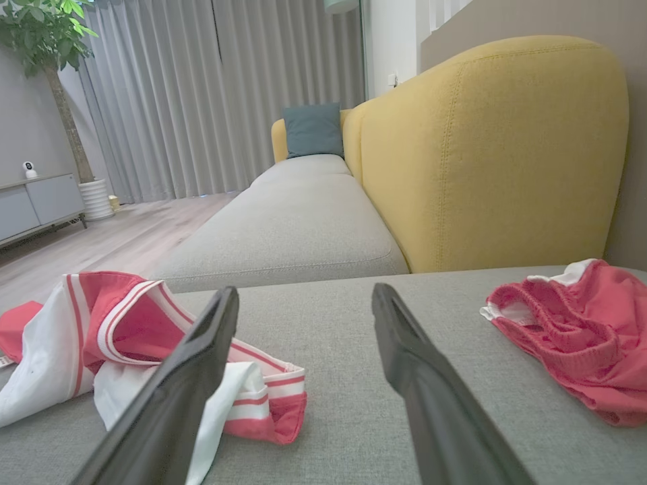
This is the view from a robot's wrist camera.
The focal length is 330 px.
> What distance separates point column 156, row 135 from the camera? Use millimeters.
3649 millimeters
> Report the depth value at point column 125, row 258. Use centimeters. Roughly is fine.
190 centimeters
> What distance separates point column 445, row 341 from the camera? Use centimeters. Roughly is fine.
31 centimeters
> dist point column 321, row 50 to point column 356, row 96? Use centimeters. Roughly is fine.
56 centimeters
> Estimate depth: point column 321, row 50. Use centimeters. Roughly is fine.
344 centimeters
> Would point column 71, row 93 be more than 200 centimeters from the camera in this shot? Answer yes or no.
yes
